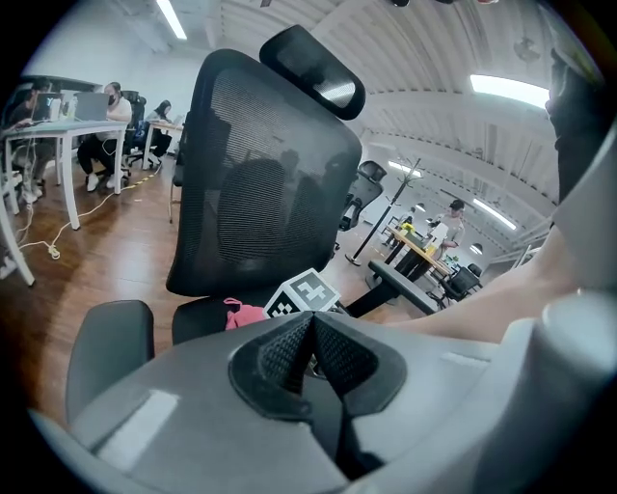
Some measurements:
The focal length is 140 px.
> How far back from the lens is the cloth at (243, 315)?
approximately 290 mm
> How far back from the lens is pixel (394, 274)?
approximately 382 mm
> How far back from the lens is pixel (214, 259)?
approximately 262 mm
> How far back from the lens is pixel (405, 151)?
approximately 2888 mm
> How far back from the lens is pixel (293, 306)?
approximately 173 mm
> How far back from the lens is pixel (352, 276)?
approximately 1712 mm
